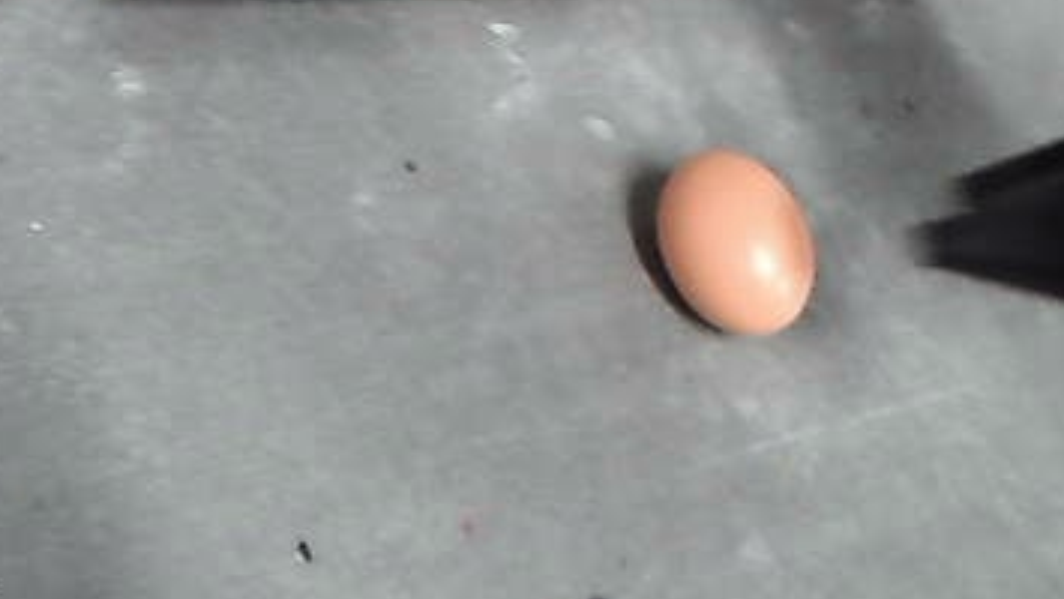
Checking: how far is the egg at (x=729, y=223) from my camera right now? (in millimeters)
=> 412 millimeters.
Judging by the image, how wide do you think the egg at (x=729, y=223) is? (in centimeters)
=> 4.7 centimeters.
